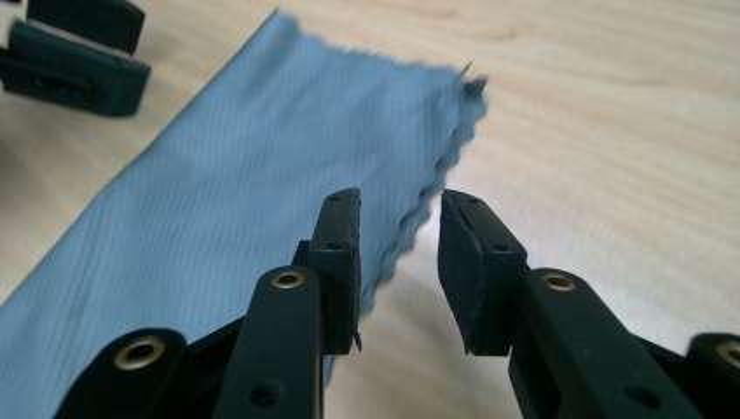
<question>Tell me the distance between the spot at pixel (705, 308) and the spot at pixel (49, 163). [cm] No need to be exact. Answer in a sentence.</question>
<answer>Between the spot at pixel (705, 308) and the spot at pixel (49, 163), the distance is 27cm.</answer>
<question>Pick the farther one: the spot at pixel (49, 163) or the spot at pixel (114, 318). Answer in a sentence.</question>
<answer>Of the spot at pixel (49, 163) and the spot at pixel (114, 318), the one farther from the camera is the spot at pixel (49, 163).</answer>
<question>Could you figure out which of the spot at pixel (308, 271) and the spot at pixel (192, 56) is farther away? Answer in a sentence.</question>
<answer>As for the spot at pixel (308, 271) and the spot at pixel (192, 56), the farther away is the spot at pixel (192, 56).</answer>
<question>Checking: how far is the spot at pixel (105, 233) from the spot at pixel (114, 318)? [cm] No need to be exact. Answer in a sentence.</question>
<answer>The distance from the spot at pixel (105, 233) to the spot at pixel (114, 318) is 4cm.</answer>
<question>How far back from the lens is the spot at pixel (705, 308)? [cm] No need to be exact. Answer in a sentence.</question>
<answer>The distance between the lens and the spot at pixel (705, 308) is 12cm.</answer>
<question>Compute the depth difference, the spot at pixel (105, 233) minus the spot at pixel (400, 283). [cm] No need to be exact. Answer in a sentence.</question>
<answer>The additional distance from the camera to the spot at pixel (105, 233), beyond the spot at pixel (400, 283), is 2cm.</answer>
